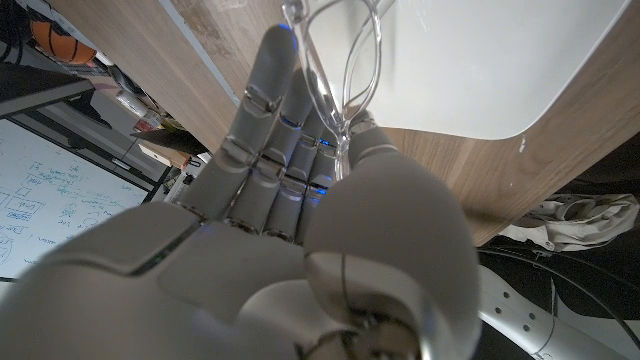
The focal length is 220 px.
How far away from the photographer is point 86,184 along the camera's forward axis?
60.44 inches

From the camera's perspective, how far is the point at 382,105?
0.806ft

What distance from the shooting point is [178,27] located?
0.936 ft

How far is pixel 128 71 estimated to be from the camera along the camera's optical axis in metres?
0.432

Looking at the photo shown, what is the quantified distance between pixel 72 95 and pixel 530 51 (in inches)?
31.34

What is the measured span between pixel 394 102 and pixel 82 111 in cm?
181.4

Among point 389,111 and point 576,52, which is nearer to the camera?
point 576,52

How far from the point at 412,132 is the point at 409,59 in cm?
10.8

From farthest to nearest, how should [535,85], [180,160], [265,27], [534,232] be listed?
[180,160]
[534,232]
[265,27]
[535,85]

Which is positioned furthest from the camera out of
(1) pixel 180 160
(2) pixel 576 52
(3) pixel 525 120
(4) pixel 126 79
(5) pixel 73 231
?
(5) pixel 73 231

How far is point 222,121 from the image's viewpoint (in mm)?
463

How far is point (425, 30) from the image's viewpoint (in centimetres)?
17.4

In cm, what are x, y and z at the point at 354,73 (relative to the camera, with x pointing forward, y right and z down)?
(22.4, 3.9, -10.5)

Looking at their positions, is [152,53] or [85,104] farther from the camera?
[85,104]

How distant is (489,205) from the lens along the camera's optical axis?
14.06 inches

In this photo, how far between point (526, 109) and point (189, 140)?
0.821 metres

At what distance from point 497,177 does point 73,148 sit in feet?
7.169

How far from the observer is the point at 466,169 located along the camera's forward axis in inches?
12.10

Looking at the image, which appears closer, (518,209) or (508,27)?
(508,27)

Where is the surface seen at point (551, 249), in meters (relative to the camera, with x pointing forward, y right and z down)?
(0.853, 0.908, 0.228)

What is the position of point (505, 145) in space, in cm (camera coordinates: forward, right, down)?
(24.9, 21.3, -4.1)

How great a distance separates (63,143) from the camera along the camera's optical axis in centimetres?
141.4

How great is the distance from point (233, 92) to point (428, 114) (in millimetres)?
292
